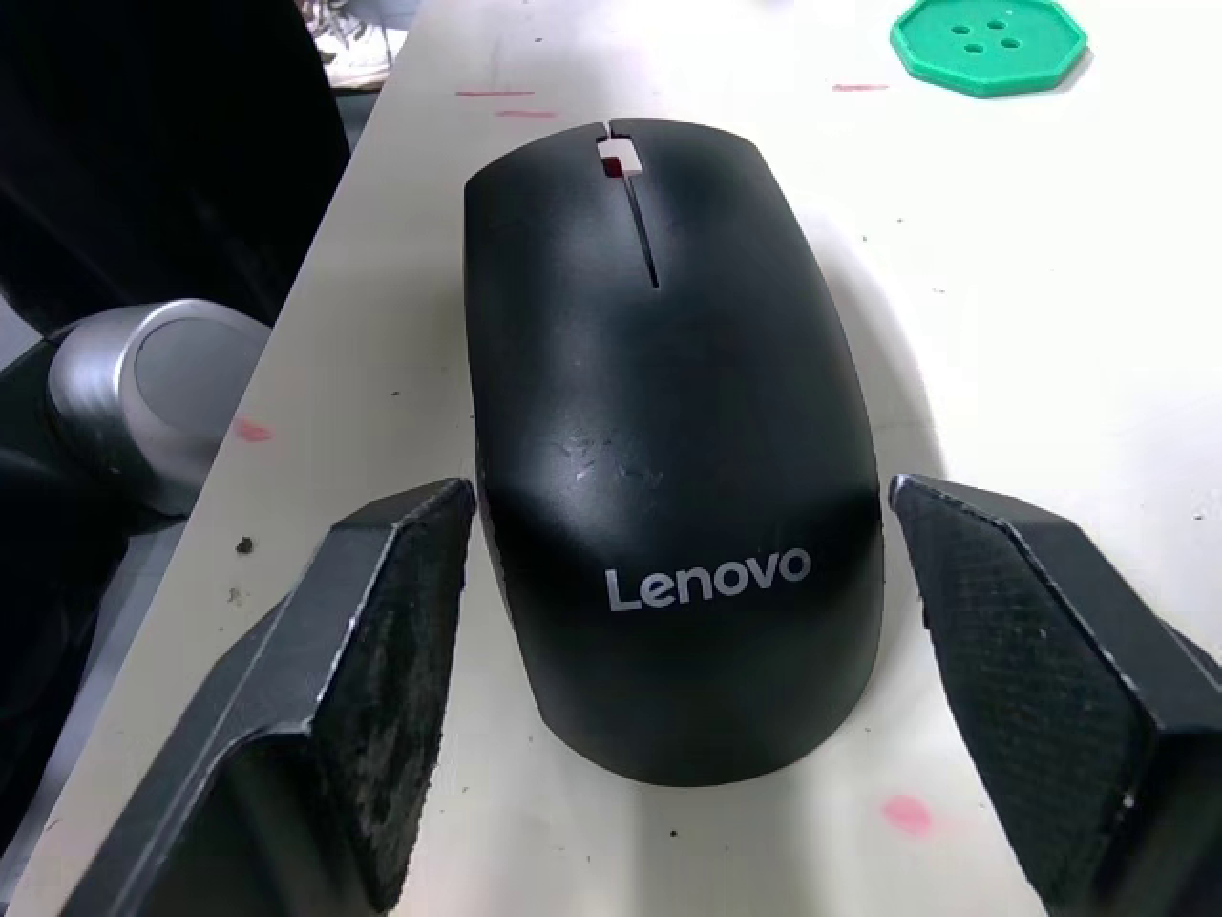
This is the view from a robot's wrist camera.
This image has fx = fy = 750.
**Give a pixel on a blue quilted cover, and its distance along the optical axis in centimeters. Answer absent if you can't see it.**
absent

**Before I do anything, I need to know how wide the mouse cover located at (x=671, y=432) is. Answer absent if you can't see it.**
6.0 centimetres

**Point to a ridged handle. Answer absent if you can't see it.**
absent

